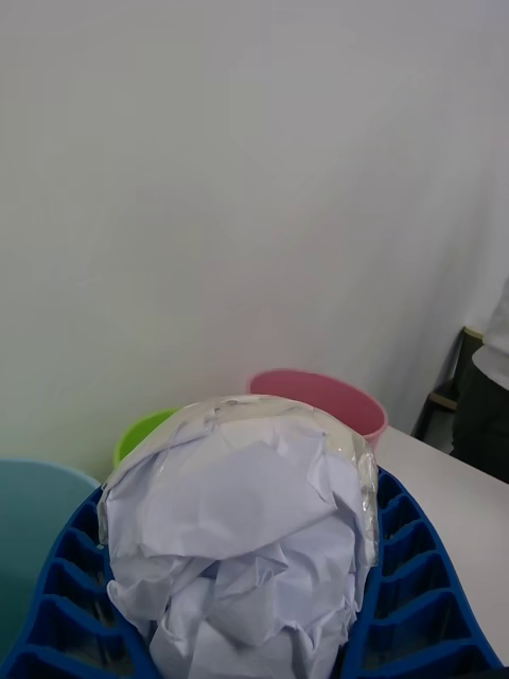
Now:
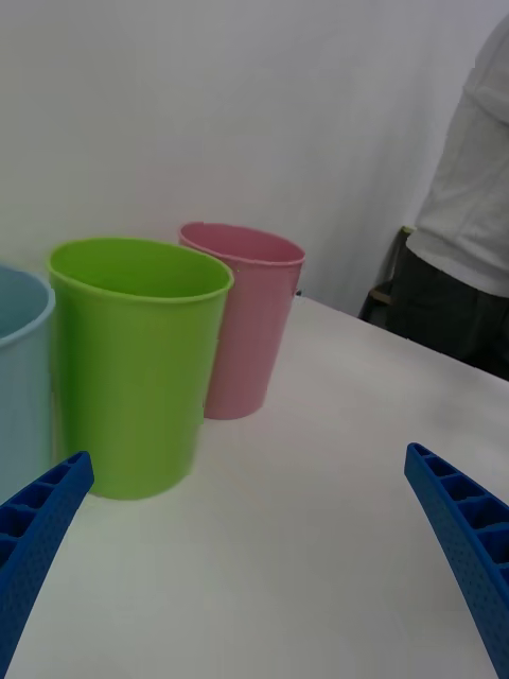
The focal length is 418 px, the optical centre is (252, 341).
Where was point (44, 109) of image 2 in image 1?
[122, 284]
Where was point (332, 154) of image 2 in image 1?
[395, 275]
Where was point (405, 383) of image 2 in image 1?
[490, 540]
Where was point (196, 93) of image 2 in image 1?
[267, 244]
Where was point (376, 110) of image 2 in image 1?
[438, 229]
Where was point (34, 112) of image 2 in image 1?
[113, 288]
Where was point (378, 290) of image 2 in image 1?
[438, 392]
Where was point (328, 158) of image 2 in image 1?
[390, 279]
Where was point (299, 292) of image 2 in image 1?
hidden
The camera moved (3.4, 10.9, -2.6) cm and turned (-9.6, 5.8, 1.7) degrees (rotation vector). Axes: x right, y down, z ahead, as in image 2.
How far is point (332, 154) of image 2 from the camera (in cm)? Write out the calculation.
Match in image 1: (395, 275)
Lens distortion: small
Without the rotation = (395, 275) rotated by (9.6, -5.8, -1.7) degrees = (351, 200)
Parallax in y = 200 - 154 = 46 px
Pixels from centre = 200 - 341 = -141 px
Depth = (focal length * move down - pixels from centre * move ahead) / parallax = (418 * 10.9 - (-141) * (-2.6)) / 46 = (4556.2 - 366.6) / 46 = 4189.6 / 46 = 91.1 cm
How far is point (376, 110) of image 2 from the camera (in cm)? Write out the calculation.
Match in image 1: (438, 229)
Lens distortion: small
Without the rotation = (438, 229) rotated by (9.6, -5.8, -1.7) degrees = (394, 151)
Parallax in y = 151 - 110 = 41 px
Pixels from centre = 151 - 341 = -190 px
Depth = (focal length * move down - pixels from centre * move ahead) / parallax = (418 * 10.9 - (-190) * (-2.6)) / 41 = (4556.2 - 494) / 41 = 4062.2 / 41 = 99.1 cm
